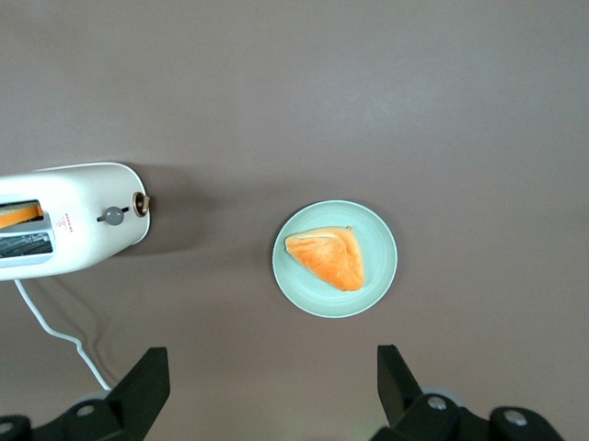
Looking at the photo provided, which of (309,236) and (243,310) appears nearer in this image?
(309,236)

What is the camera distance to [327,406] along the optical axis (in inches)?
25.69

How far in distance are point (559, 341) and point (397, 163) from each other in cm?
43.2

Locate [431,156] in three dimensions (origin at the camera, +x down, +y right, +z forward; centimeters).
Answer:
(-10.1, 20.7, 55.1)

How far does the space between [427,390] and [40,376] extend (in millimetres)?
715

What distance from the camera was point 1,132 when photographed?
0.559 meters

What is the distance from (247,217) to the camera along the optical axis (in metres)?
0.579

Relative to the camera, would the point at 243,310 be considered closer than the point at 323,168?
No

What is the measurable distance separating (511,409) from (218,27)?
57.0 centimetres

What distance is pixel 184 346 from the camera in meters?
0.633

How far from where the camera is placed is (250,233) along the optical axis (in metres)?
0.585

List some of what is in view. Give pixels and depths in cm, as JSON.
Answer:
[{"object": "brown knob", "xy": [141, 203], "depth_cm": 53.7}, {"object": "small grey toaster button", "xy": [113, 215], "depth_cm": 43.8}]

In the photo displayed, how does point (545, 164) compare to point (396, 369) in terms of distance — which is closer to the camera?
point (396, 369)

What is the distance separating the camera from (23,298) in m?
0.621

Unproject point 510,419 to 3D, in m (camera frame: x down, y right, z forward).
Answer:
(0.049, 0.052, 0.087)

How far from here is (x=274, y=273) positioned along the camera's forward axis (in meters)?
0.574

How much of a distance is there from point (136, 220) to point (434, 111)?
47.7cm

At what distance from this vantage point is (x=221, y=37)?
1.710ft
